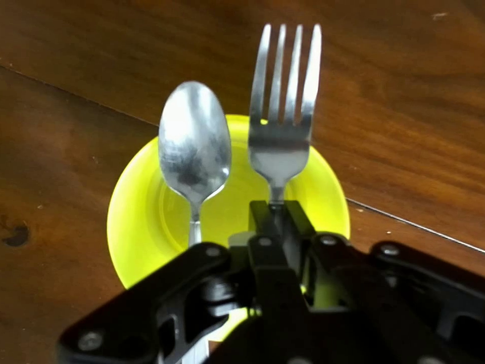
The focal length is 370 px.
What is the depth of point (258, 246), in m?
0.12
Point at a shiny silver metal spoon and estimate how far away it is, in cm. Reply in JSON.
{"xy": [194, 144], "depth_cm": 16.1}
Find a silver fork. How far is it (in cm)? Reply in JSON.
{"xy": [278, 139], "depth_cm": 16.4}
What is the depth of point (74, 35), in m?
0.21
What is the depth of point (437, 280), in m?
0.10
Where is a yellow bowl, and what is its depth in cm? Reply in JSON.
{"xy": [147, 228], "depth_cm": 21.0}
